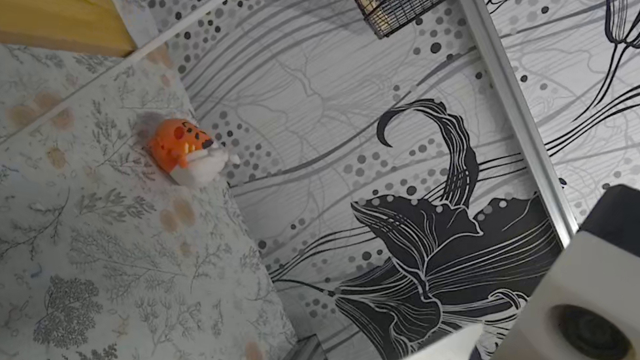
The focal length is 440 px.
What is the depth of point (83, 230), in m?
0.425
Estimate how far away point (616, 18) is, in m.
0.626
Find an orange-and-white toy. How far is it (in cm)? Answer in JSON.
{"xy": [189, 157], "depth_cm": 55.0}
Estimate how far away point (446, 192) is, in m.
0.717
